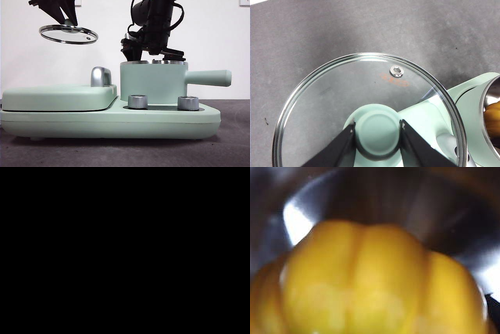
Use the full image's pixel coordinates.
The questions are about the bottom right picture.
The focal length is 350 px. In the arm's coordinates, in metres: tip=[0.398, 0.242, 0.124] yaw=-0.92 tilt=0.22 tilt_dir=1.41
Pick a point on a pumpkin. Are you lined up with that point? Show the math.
Pumpkin: at (365, 327)
Where the gripper would land: (366, 309)
Error right in the picture ≈ 0.007 m
Error up in the picture ≈ 0.019 m (measured in the arm's xy plane; from this camera angle, the point appears below the landing spot)
Picture right, in the arm's axes = (cos(yaw), sin(yaw)) = (cos(-0.92), sin(-0.92)) = (0.606, -0.796)
Picture up, in the arm's axes = (-sin(yaw), cos(yaw)) = (0.796, 0.606)
Move = error right × picture right + error up × picture up = 0.007 × (0.606, -0.796) + 0.019 × (0.796, 0.606) = (0.019, 0.006) m
Goal = tip + move = (0.398, 0.242) + (0.019, 0.006) = (0.417, 0.248) m
Length of the move = √(0.019² + 0.006²) = 0.01992 m
Lined up (within 0.02 m)? 0.01992 < 0.02, so yes
